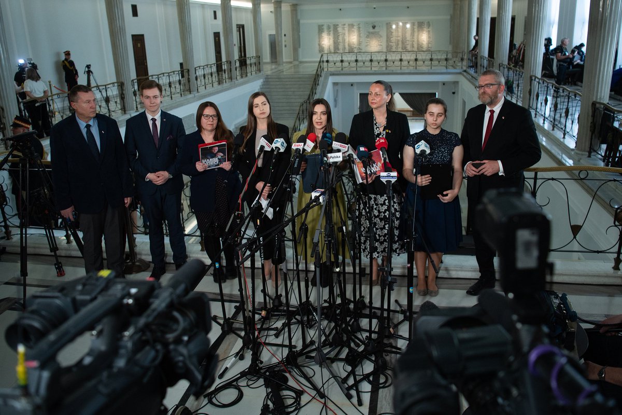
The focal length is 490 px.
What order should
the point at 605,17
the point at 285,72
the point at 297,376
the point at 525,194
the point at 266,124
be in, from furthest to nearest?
the point at 285,72, the point at 605,17, the point at 266,124, the point at 297,376, the point at 525,194

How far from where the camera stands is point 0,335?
3688 millimetres

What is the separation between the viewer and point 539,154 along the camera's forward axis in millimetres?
3494

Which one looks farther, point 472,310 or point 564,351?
point 472,310

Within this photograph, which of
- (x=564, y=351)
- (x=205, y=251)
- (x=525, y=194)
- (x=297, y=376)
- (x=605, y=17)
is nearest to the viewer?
(x=564, y=351)

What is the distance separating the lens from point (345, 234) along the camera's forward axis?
3.54 metres

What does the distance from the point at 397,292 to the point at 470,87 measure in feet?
45.0

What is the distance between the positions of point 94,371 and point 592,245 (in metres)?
5.86

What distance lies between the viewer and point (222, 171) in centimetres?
407

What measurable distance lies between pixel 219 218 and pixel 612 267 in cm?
330

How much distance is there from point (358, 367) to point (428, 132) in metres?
1.74

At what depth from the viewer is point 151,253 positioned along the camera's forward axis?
4371 mm

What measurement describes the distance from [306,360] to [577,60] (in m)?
12.1

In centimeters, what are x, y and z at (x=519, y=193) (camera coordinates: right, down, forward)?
(47, -3, 111)

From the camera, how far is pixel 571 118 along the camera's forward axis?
880cm

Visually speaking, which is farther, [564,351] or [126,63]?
[126,63]

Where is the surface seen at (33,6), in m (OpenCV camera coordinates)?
(-7.13, -5.16, 12.69)

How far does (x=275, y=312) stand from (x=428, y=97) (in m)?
20.1

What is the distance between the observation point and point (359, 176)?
3.06 metres

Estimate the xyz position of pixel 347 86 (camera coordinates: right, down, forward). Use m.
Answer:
(1.53, -5.12, 21.00)

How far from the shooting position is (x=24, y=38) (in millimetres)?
12422

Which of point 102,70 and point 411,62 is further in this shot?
point 411,62

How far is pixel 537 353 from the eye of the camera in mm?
981
